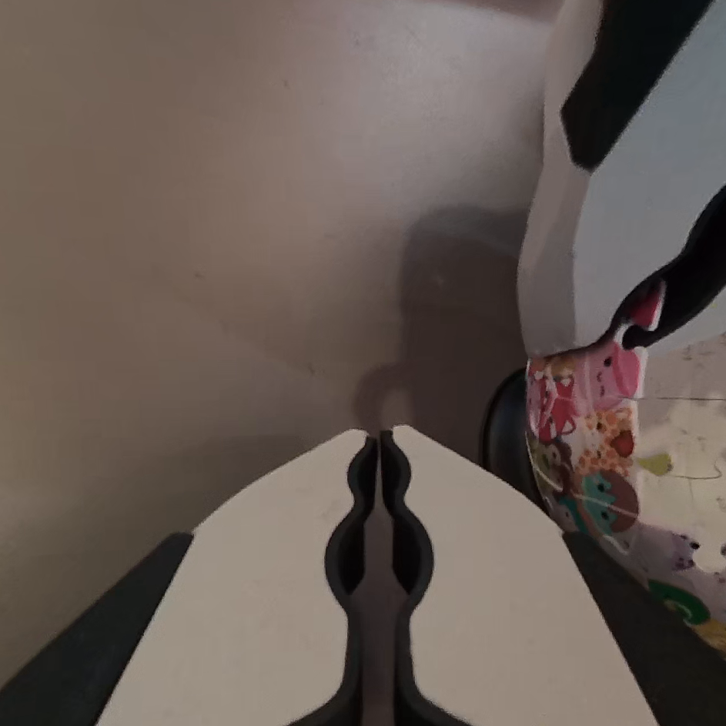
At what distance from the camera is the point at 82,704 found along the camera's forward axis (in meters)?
0.065

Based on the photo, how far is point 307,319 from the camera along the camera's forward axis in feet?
0.598

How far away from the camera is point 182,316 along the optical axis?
164 mm

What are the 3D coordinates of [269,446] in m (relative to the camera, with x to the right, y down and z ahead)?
(-0.024, 0.023, 0.157)

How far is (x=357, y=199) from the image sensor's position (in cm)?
21.4

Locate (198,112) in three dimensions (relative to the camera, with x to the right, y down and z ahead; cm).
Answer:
(-4.7, -6.9, 19.8)

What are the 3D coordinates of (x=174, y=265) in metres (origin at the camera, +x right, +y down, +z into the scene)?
(-0.048, -0.023, 0.170)

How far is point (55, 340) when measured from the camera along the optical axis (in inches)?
5.76

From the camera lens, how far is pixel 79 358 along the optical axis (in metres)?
0.147

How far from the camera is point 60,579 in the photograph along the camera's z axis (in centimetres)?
12.2

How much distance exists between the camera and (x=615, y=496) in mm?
125

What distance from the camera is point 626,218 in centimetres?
10.4
